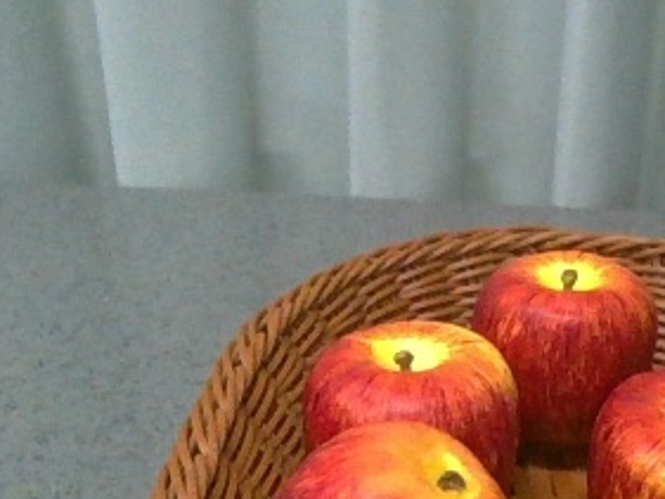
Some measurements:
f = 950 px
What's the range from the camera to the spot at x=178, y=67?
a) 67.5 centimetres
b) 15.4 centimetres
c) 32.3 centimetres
a
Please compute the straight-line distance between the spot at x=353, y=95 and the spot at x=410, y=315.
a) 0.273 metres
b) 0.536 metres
a
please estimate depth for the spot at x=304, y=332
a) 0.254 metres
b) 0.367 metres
b
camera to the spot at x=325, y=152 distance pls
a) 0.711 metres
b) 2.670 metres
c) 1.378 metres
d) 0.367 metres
a
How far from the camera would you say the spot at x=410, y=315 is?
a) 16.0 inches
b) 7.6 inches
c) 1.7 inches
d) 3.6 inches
a
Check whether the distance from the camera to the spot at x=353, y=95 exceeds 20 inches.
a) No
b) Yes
b
